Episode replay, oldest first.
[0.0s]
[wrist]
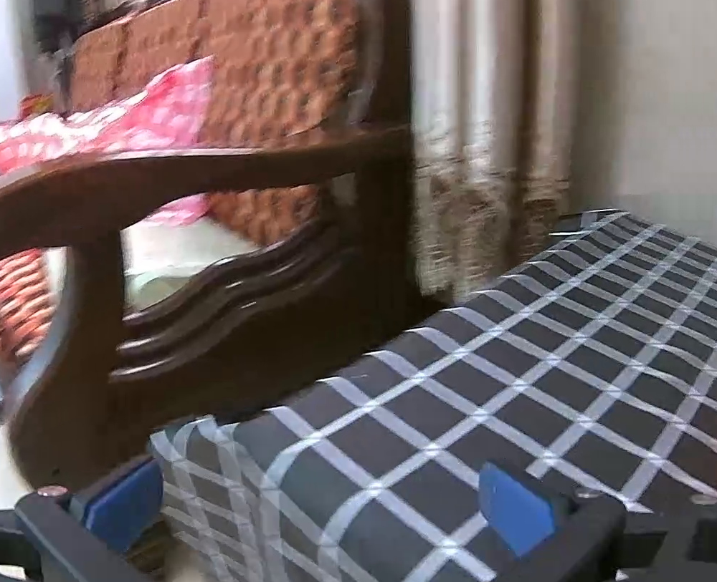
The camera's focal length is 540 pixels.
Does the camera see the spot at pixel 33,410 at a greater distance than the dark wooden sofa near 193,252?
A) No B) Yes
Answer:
A
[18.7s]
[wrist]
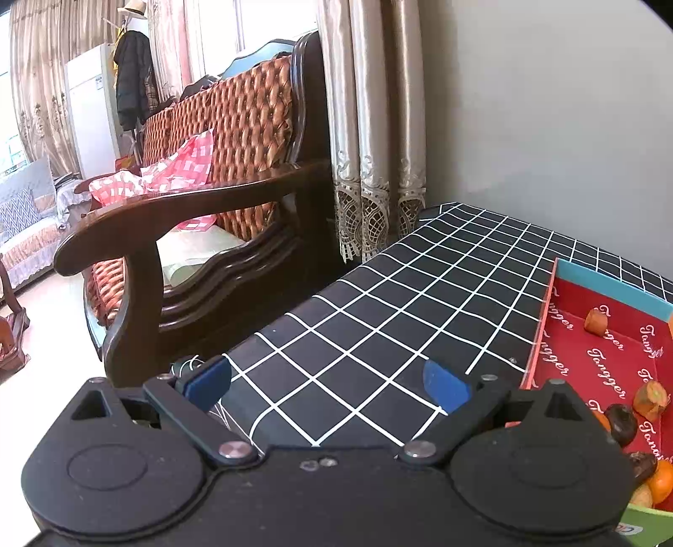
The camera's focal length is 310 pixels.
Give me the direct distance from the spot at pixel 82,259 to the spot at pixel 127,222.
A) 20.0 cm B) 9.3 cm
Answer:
B
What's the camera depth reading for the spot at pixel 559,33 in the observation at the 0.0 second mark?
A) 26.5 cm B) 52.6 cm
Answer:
B
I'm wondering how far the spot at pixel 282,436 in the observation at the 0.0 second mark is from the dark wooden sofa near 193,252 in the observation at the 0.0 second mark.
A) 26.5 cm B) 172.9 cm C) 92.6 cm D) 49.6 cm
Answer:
D
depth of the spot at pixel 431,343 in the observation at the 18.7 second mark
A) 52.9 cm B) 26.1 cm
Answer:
B
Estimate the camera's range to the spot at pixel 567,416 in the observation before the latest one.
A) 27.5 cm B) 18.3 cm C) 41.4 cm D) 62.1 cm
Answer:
A
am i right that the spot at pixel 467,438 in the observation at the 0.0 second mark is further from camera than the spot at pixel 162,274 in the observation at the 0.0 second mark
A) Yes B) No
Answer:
B
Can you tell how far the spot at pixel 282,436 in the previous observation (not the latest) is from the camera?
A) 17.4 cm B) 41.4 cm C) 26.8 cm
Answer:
C
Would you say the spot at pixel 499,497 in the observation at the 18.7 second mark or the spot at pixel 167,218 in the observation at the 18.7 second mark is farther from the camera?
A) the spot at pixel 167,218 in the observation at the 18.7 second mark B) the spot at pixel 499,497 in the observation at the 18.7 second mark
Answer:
A
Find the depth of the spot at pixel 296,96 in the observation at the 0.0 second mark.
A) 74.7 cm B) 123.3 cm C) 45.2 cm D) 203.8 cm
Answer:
A
